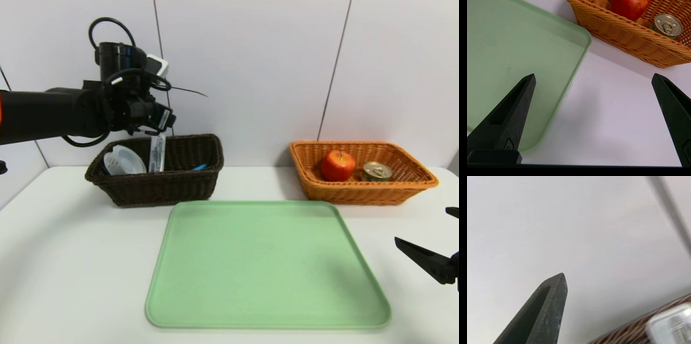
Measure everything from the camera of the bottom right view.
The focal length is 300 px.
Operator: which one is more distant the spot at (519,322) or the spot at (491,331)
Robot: the spot at (491,331)
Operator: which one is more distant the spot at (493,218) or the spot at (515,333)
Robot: the spot at (493,218)
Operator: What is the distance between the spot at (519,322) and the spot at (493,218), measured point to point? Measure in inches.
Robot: about 3.3 inches
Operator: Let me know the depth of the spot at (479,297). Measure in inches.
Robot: about 8.7 inches
